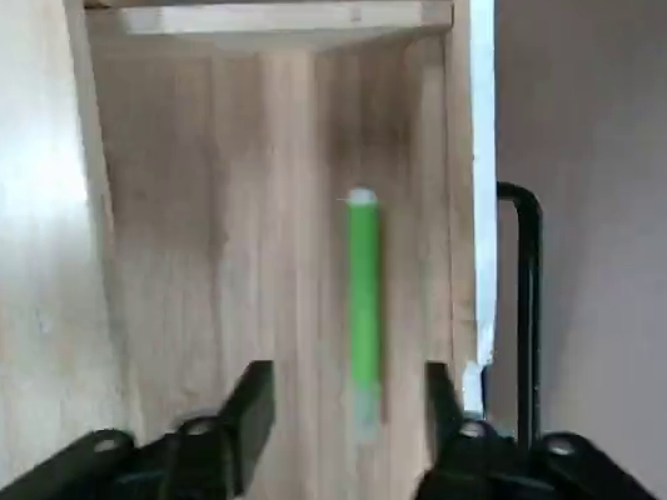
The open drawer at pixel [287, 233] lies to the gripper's left.
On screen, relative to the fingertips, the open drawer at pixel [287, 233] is higher.
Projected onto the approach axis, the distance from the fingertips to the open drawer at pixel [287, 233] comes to 8.0 centimetres.
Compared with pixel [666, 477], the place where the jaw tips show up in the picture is higher.
